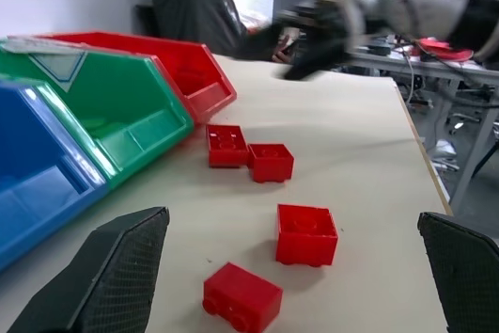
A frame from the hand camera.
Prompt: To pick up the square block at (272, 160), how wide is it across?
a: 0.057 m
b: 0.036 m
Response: b

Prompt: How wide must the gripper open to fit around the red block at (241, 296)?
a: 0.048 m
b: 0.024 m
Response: b

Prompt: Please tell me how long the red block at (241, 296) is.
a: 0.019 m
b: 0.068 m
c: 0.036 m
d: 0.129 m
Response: c

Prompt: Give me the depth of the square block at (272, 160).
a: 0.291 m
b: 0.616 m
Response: a

